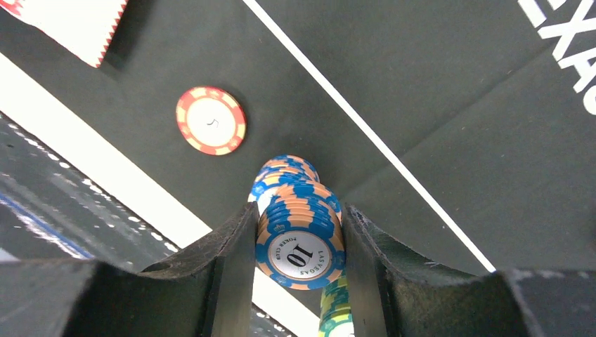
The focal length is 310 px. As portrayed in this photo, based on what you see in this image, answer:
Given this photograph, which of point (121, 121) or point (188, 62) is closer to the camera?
point (188, 62)

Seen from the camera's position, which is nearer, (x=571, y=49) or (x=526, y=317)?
(x=526, y=317)

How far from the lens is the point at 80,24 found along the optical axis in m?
0.151

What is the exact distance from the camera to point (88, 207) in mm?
223

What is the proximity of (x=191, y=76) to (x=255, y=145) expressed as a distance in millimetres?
54

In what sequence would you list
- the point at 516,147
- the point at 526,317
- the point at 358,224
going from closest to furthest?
1. the point at 526,317
2. the point at 358,224
3. the point at 516,147

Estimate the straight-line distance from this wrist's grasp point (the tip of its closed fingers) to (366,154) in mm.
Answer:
66

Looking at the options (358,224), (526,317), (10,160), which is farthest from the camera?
(10,160)

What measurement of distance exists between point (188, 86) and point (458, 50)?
0.149 m

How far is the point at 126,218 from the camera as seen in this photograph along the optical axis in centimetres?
22.4

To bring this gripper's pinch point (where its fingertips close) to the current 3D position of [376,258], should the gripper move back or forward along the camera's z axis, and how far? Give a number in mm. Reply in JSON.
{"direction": "back", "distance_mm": 73}

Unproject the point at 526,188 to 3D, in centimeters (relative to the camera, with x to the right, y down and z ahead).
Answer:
(13.5, 1.0, 18.3)

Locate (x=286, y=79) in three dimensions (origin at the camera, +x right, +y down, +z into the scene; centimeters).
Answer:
(-1.0, -5.2, 17.1)

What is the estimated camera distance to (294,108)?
0.581 feet

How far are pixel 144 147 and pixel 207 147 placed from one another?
5.0 centimetres

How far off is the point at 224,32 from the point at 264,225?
0.359 feet

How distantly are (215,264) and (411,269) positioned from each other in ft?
0.147

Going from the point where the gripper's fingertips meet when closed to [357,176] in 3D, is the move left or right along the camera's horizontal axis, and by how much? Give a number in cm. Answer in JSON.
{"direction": "right", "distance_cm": 3.5}

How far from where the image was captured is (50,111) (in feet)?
0.639

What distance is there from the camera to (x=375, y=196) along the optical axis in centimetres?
19.6

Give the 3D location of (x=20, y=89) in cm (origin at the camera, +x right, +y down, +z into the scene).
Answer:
(-17.9, -5.3, 19.0)

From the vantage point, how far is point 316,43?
161 millimetres

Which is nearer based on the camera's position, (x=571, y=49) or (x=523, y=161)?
(x=571, y=49)

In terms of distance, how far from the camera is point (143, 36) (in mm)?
169

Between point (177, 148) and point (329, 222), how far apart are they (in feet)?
0.416

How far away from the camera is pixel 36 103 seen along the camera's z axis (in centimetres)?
19.3

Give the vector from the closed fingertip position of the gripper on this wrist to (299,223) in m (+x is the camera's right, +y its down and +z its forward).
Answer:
(0.000, -0.007, -0.035)
